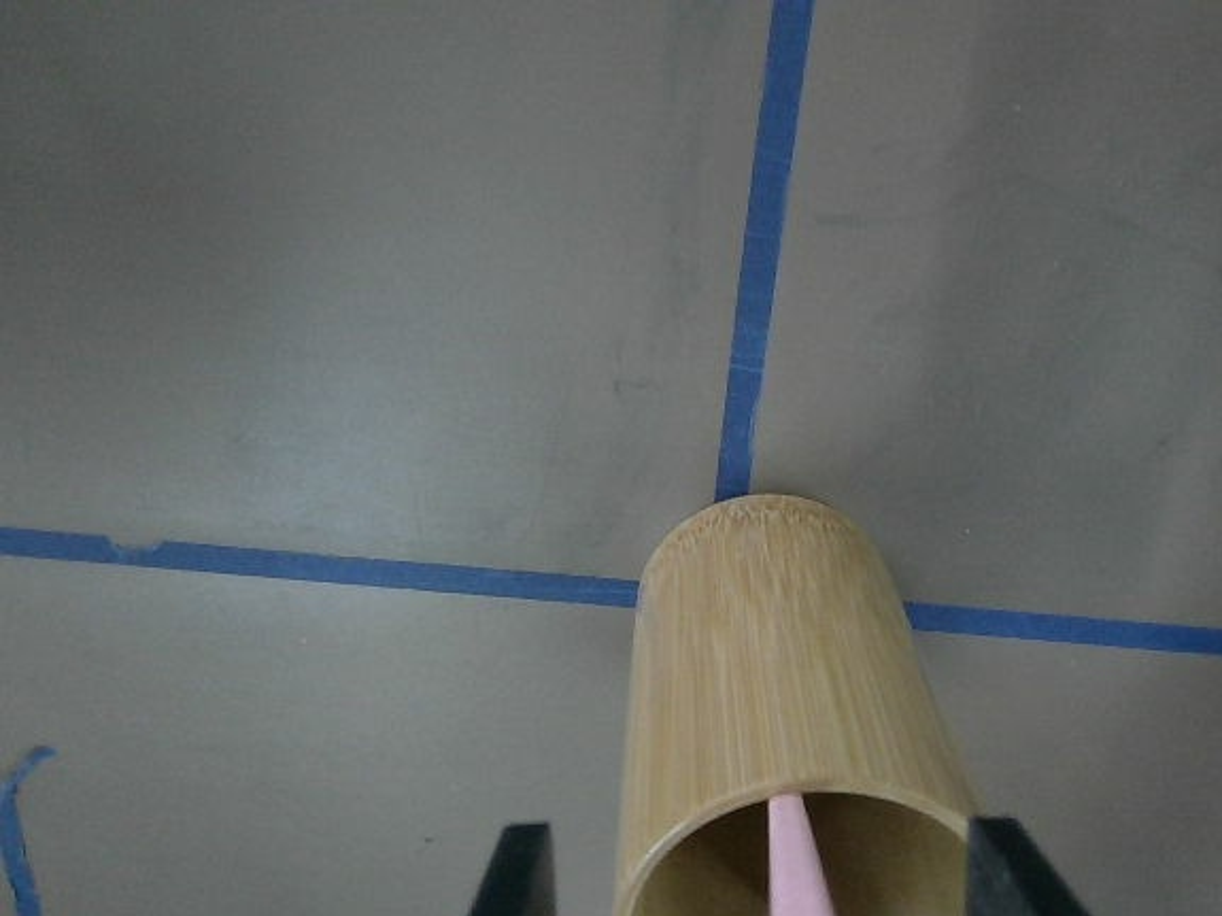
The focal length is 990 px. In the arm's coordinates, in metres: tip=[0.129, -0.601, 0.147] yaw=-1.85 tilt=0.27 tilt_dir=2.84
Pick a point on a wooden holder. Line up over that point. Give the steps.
Wooden holder: at (776, 679)
Going straight down, the gripper lands at: (744, 731)
Gap right in the image ≈ 0.008 m
Gap up in the image ≈ 0.001 m
Image right, in the arm's axes = (cos(yaw), sin(yaw)) = (cos(-1.85), sin(-1.85)) = (-0.276, -0.961)
Image up, in the arm's axes = (-sin(yaw), cos(yaw)) = (0.961, -0.276)
Move = gap right × image right + gap up × image up = 0.008 × (-0.276, -0.961) + 0.001 × (0.961, -0.276) = (-0.001, -0.008) m
New position = tip + move = (0.129, -0.601) + (-0.001, -0.008) = (0.128, -0.609) m
Length of the move = √((-0.001)² + (-0.008)²) = 0.008 m
Already lined up (within 0.02 m)? 0.008 < 0.02, so yes
